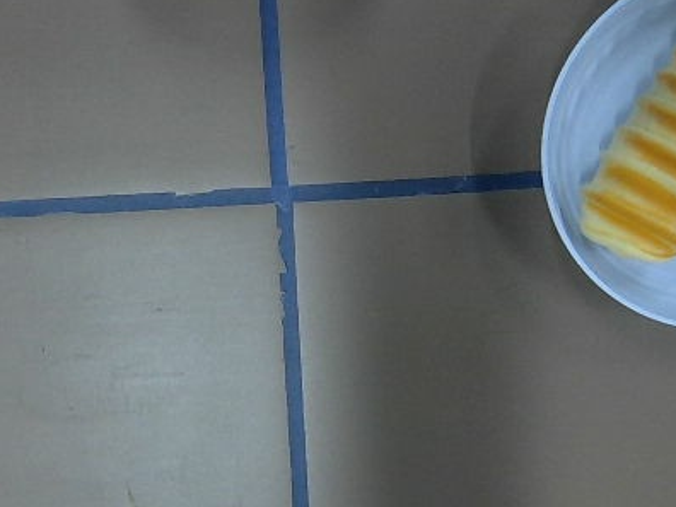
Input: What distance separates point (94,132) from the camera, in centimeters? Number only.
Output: 46.2
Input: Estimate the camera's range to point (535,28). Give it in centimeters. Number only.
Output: 45.6
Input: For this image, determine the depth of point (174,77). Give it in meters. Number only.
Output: 0.459
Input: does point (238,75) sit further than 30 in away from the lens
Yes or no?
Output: no
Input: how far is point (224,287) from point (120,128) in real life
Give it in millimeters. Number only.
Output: 112
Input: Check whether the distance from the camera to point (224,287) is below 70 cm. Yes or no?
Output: yes
